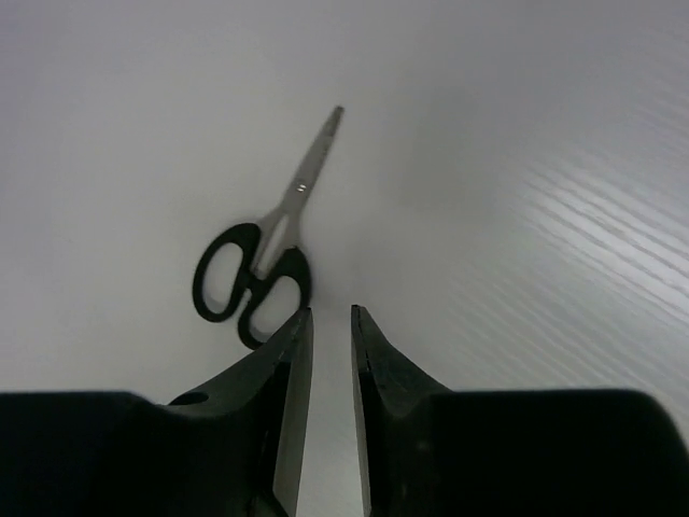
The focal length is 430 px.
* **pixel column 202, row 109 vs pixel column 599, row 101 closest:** Pixel column 599, row 101
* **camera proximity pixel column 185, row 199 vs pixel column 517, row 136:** Pixel column 517, row 136
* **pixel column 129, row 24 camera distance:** 22.3 cm
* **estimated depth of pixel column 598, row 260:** 16.9 cm
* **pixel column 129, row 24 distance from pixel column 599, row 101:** 23.1 cm
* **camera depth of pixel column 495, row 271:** 17.9 cm
